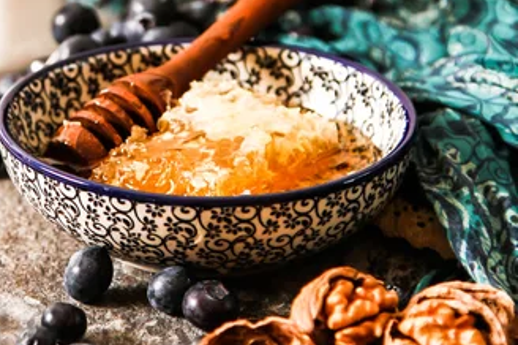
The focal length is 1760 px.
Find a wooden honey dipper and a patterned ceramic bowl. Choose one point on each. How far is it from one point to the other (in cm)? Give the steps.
Wooden honey dipper: pixel (202, 49), depth ≈ 58.7 cm
Patterned ceramic bowl: pixel (206, 214), depth ≈ 48.8 cm
Gap in the image plane ≈ 4.2 cm
Depth gap = 58.7 − 48.8 = 9.9 cm
Distance = √(gap in the image plane² + depth gap²) = √(4.2² + 9.9²) = 10.8 cm
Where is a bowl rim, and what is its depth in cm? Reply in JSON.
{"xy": [207, 200], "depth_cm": 48.6}
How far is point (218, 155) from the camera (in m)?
0.52
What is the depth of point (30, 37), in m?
0.69
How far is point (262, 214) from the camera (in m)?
0.49
